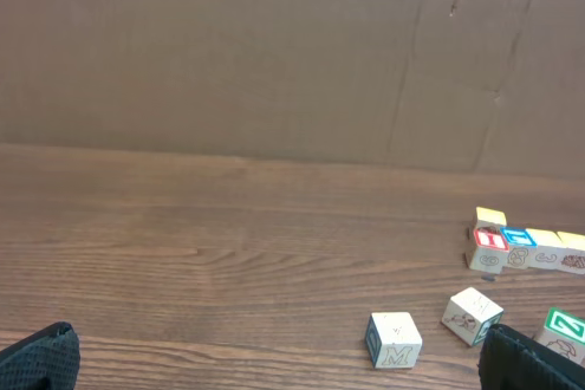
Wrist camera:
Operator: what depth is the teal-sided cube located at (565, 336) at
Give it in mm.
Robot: approximately 285 millimetres
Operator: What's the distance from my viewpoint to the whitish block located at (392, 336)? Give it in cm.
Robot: approximately 27.7 centimetres
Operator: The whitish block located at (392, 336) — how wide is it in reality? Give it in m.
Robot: approximately 0.042 metres
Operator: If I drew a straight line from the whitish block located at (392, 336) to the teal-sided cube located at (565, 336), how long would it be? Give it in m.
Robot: approximately 0.133 metres
